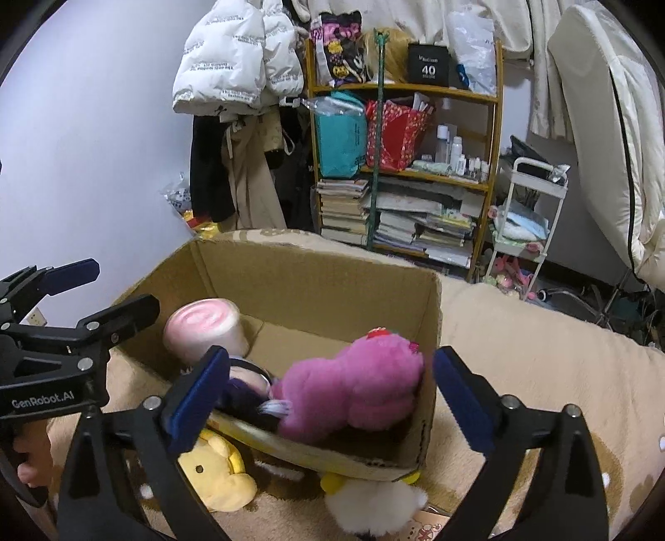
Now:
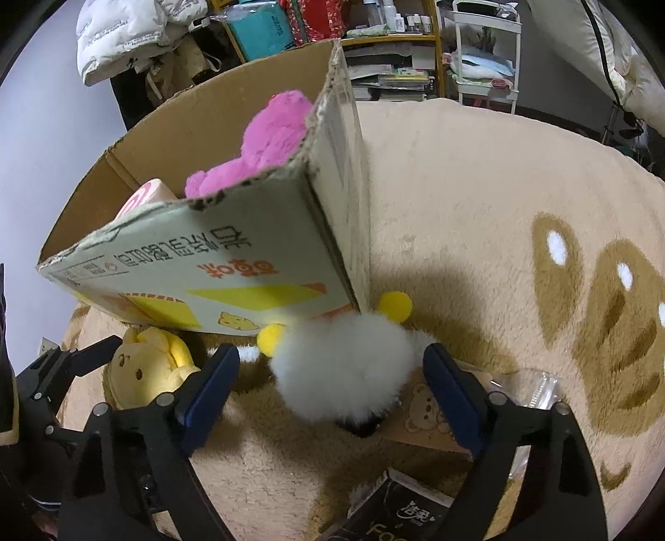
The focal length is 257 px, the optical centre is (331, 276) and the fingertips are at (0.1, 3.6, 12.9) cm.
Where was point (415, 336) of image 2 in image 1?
[416, 491]
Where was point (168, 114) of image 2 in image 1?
[270, 253]
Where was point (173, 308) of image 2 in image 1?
[251, 438]
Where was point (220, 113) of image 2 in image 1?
[317, 282]
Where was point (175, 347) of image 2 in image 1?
[234, 456]
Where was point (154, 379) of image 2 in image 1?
[217, 477]
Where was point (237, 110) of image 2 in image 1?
[333, 288]
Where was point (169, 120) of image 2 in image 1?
[268, 258]
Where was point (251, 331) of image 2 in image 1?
[306, 467]
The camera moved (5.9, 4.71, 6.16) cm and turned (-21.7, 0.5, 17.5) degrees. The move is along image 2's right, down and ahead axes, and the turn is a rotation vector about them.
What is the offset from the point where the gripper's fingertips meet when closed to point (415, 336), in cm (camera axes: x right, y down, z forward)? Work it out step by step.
Match in image 1: (416, 491)
Lens distortion: too large to triangulate
Depth by eye ~ 12.9 cm
Right of the camera ~ 4.4 cm
Down from the camera ~ 3.2 cm
Offset = (right, down, depth) - fingertips = (4.4, 3.2, 12.9) - (0.1, 3.6, 12.9) = (4.3, -0.4, 0.0) cm
Between the fingers? maybe
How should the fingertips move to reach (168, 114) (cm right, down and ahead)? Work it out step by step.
Match in image 1: (270, 253)
Lens distortion: too large to triangulate
Depth by eye ~ 14.4 cm
Right of the camera ~ -13.1 cm
Down from the camera ~ -13.0 cm
Offset = (right, down, depth) - fingertips = (-13.1, -13.0, 14.4) - (0.1, 3.6, 12.9) = (-13.2, -16.6, 1.5) cm
Between the fingers? no
